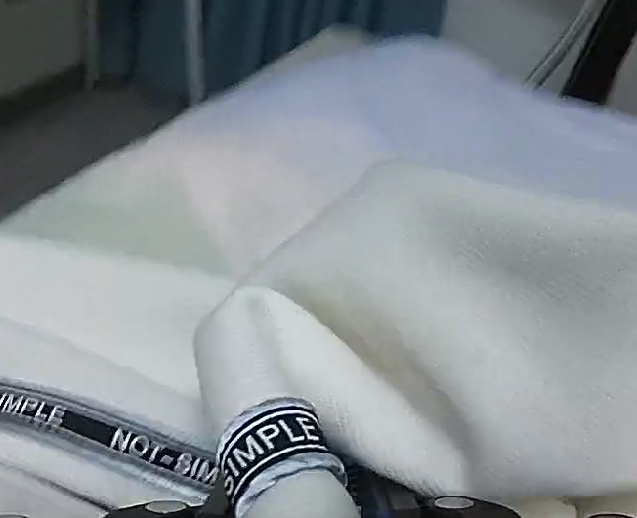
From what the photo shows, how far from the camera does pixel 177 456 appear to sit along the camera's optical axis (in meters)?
0.199

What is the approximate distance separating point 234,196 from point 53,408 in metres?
0.161

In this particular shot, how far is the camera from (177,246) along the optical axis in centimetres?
30.1

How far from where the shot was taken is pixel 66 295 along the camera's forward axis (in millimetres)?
242

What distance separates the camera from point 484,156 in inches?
15.97

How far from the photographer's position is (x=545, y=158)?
0.420 m

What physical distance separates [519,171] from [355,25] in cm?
135.4

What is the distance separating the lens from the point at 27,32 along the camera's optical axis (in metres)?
1.708

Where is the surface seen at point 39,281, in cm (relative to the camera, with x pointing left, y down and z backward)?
(9.8, 0.7, -24.6)

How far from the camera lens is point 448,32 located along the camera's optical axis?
165.8cm

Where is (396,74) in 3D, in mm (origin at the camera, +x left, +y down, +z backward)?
(-52, -125, -487)

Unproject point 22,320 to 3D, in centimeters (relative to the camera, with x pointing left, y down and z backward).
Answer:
(9.7, 1.9, -22.8)

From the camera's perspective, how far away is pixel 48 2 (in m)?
1.728

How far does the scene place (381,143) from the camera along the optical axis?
40.0cm
